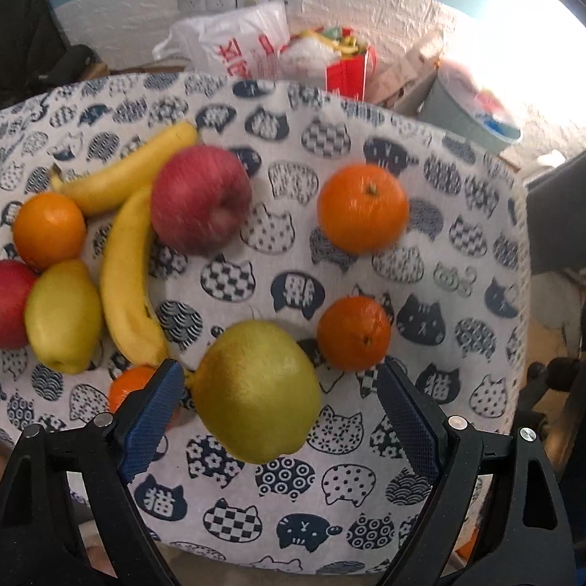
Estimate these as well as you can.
Using a camera-centered coordinate system with x right, y down, z forward, where is the greenish pear, in m?
(-0.011, 0.047, 0.125)
Assuming the axes x right, y down, z forward, what is the location of the blurred red apple in m relative to the camera?
(-0.044, -0.051, 0.147)
Output the position of the bananas relative to the camera: x, y, z in m, axes x right, y down, z forward.
(-0.103, -0.008, 0.164)
Estimate the offset from the camera to the tangerine in m, expressed along x right, y down, z forward.
(0.043, 0.024, 0.154)
